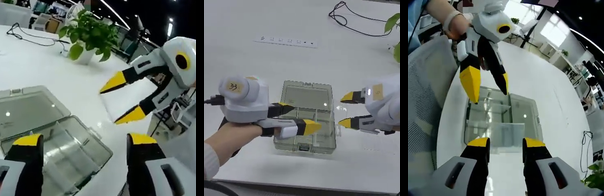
In this image, the depth of the surface at column 176, row 68 is roughly 14.6 cm.
The camera is separated from the surface at column 139, row 69 by 17.8 cm.
The estimated depth of the surface at column 133, row 14 from the camera is 396.9 cm.
The Euclidean distance from the surface at column 133, row 14 to the surface at column 139, row 69 measures 535.7 cm.
In this image, the depth of the surface at column 87, row 32 is roughly 53.2 cm.
The estimated depth of the surface at column 169, row 94 from the camera is 16.6 cm.
distance from the surface at column 14, row 7 to the surface at column 125, row 169 is roughly 129.4 cm
As far as I can tell, the surface at column 125, row 169 is 24.3 cm from the camera.
